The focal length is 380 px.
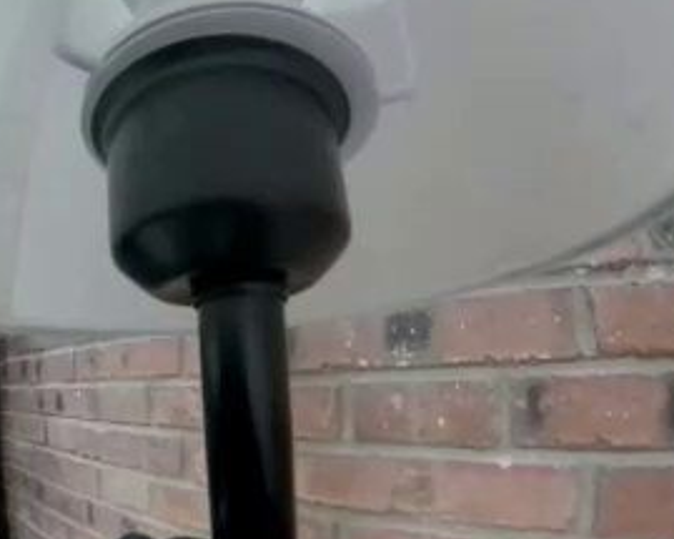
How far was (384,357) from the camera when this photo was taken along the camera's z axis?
294mm

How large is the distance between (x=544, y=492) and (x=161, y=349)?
39.1cm

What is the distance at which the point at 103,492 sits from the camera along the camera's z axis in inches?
15.41

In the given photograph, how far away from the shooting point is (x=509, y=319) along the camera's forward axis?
0.874 feet

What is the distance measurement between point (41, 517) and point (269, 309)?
2.541 feet

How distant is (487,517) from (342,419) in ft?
0.437

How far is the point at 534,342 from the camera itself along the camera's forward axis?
25.6 centimetres

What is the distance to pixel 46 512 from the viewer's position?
447 mm

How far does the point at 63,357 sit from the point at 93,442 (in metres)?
0.160

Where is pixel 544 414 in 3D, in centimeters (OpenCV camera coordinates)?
(14.6, 9.0, 24.1)

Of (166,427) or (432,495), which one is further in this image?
(166,427)

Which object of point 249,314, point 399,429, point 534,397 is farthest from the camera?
point 399,429

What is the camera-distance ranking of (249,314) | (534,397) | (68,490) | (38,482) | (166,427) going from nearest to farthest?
1. (249,314)
2. (534,397)
3. (166,427)
4. (68,490)
5. (38,482)

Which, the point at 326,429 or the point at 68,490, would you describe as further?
the point at 68,490

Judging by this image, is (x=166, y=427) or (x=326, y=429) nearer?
(x=326, y=429)

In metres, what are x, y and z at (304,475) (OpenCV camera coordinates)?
(-0.022, 0.175, 0.294)

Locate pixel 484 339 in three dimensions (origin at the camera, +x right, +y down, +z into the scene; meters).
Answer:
(0.106, 0.046, 0.270)

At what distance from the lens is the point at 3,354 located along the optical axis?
1.995 ft

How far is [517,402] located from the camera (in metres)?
0.250

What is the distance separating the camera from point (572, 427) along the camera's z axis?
0.232m

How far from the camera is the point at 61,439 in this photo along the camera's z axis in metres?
0.457

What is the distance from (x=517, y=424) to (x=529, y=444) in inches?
0.64

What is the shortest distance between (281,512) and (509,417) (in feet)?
0.751
